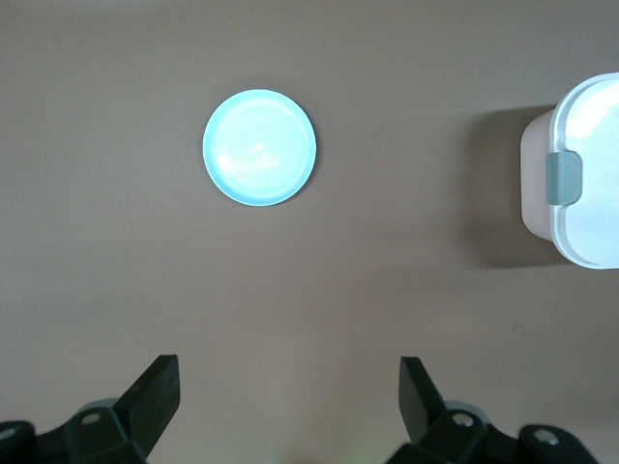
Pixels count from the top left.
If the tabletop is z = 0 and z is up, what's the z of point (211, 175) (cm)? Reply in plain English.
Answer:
It's 2 centimetres up.
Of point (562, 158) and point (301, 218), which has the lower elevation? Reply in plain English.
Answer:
It's point (301, 218).
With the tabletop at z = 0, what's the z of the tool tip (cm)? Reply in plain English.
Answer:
The drop is 48 centimetres.
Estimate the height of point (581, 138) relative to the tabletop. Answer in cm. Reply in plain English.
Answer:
Its height is 16 centimetres.
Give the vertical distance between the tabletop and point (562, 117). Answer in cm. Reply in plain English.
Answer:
Its height is 15 centimetres.
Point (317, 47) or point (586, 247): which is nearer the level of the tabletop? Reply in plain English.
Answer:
It's point (317, 47).
